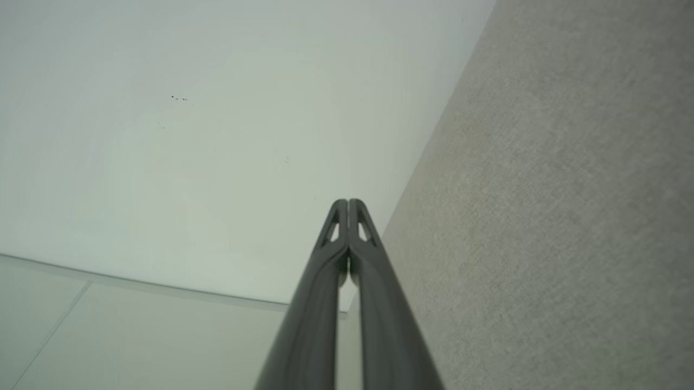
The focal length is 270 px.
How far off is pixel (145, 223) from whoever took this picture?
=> 80.8 cm.
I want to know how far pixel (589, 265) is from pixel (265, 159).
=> 63.8 cm.
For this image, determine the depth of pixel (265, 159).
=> 66.8 cm.
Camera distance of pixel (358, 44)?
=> 51.2 cm.
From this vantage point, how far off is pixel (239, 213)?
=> 77.0 cm.
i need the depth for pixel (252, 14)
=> 49.6 cm.
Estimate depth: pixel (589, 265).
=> 14.3 cm.
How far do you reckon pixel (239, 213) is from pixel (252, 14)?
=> 50.3 cm.
